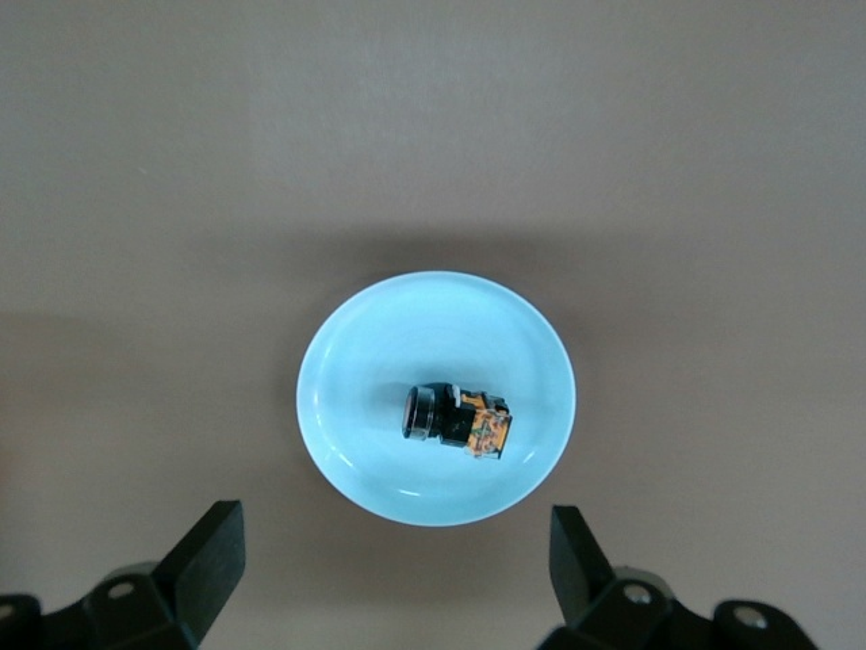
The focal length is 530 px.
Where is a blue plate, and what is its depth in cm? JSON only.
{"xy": [435, 325], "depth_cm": 34.4}
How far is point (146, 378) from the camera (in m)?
0.356
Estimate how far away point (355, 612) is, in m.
0.414
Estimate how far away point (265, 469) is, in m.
0.377
